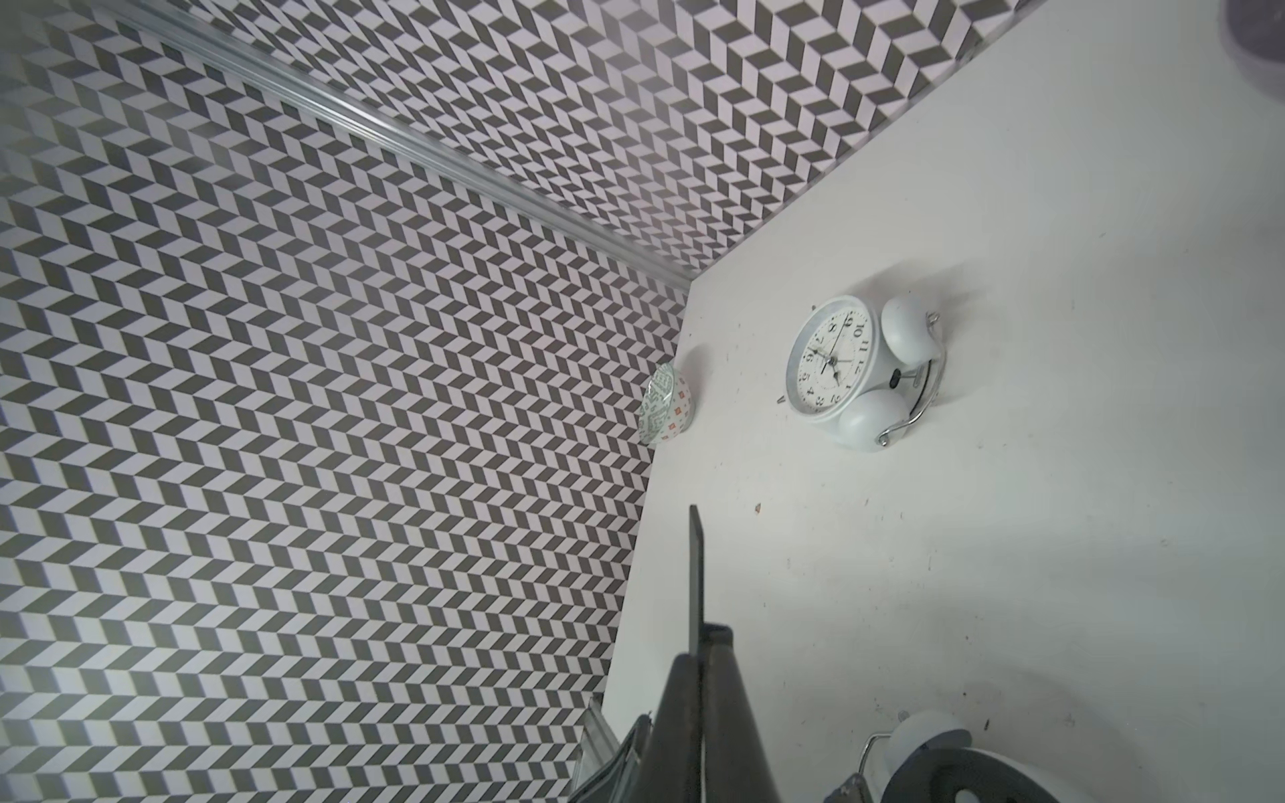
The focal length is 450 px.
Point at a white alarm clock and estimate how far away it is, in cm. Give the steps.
Location: (863, 369)
Edges: (807, 321), (927, 407)
Size in the image = √((927 - 807)² + (407 - 321)²) = 148 px
True size ≈ 11.4 cm
Distance from the camera = focal length · true size / size in the image = 450 · 11.4 / 148 = 34.7 cm
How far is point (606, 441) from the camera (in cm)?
76.2
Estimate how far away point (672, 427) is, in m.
0.63
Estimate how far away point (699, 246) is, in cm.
74.1
